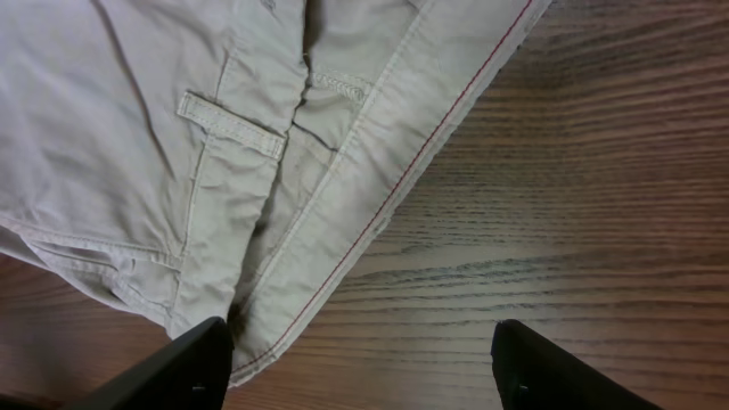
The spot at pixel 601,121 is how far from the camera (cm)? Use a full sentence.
The spot at pixel 601,121 has a depth from the camera of 14.6 centimetres.

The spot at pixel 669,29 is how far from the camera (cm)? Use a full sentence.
The spot at pixel 669,29 has a depth from the camera of 13.0 centimetres.

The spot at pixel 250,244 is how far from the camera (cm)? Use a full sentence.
The spot at pixel 250,244 has a depth from the camera of 21.2 centimetres.

